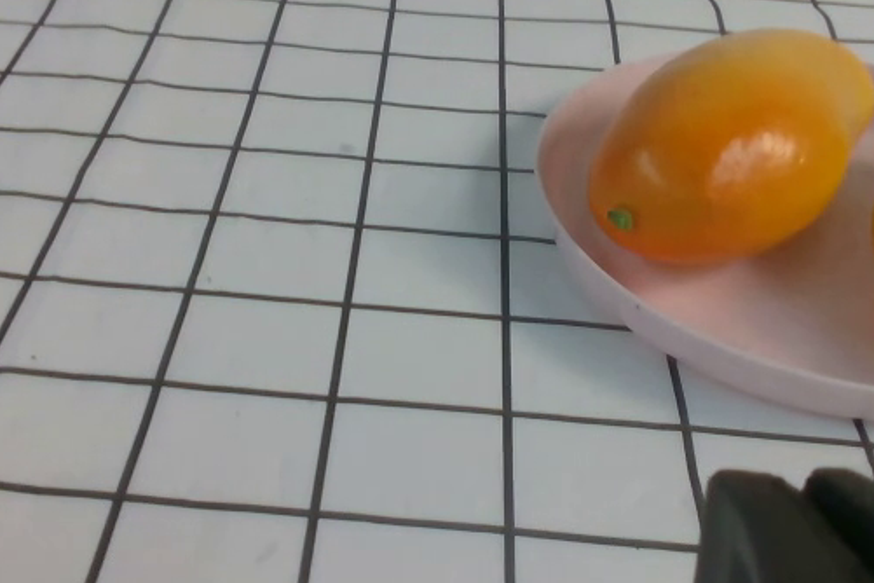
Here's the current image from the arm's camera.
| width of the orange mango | 65 millimeters |
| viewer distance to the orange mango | 294 millimeters |
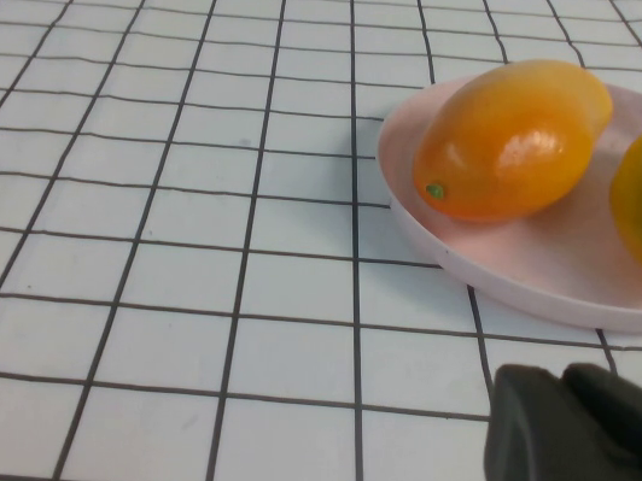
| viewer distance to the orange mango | 294 millimeters |
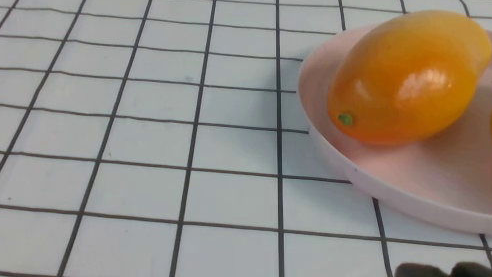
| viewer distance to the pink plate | 278 millimeters |
